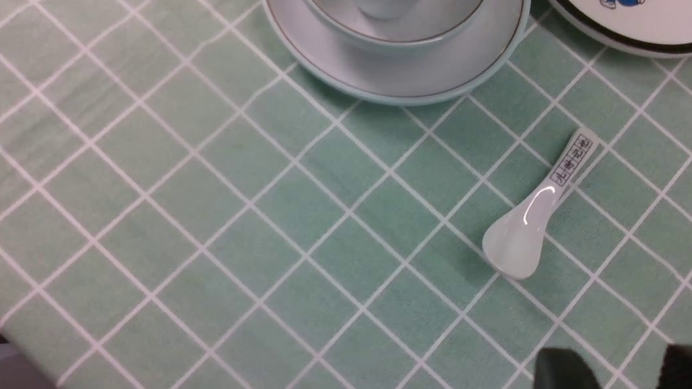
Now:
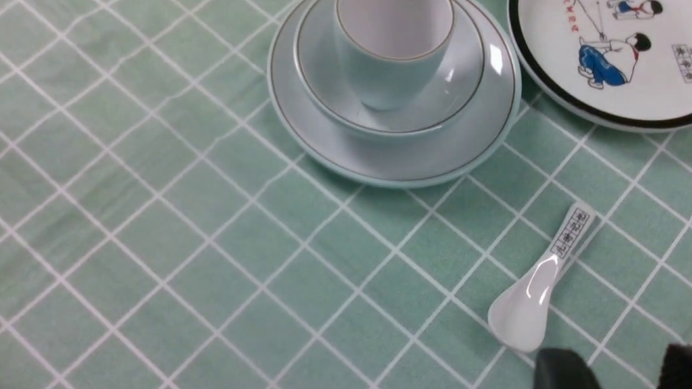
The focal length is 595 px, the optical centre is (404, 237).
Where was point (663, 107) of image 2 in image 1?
[677, 31]
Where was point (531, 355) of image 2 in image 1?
[523, 283]
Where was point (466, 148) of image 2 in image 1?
[469, 65]
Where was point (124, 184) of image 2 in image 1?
[104, 88]
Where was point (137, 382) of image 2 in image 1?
[118, 296]
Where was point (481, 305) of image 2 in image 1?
[475, 232]
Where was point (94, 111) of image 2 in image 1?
[70, 6]
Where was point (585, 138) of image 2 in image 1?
[593, 61]
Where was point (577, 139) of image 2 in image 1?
[584, 62]
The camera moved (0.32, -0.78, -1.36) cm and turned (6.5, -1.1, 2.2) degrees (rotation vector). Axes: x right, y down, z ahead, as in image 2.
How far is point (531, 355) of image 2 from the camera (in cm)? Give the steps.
Match in image 1: (523, 283)
Lens distortion: small
Corrected for the turn = (523, 283) rotated by (-6.5, 1.1, -2.2) degrees = (540, 347)
Parallax in x = 540 - 531 = 9 px, too small to triangulate
Depth by eye ≈ 38.7 cm
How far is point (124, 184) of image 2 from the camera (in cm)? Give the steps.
Match in image 1: (104, 88)
Lens distortion: small
Corrected for the turn = (104, 88) rotated by (-6.5, 1.1, -2.2) degrees = (120, 170)
Parallax in y = 170 - 184 = -14 px
Pixels from centre = 170 - 237 = -67 px
Depth = (focal length * move down - pixels from centre * move ahead) / parallax = (595 * (-0.78) - (-67) * (-1.36)) / (-14) = (-464.1 - 91.12) / (-14) = -555.22 / (-14) = 39.7 cm
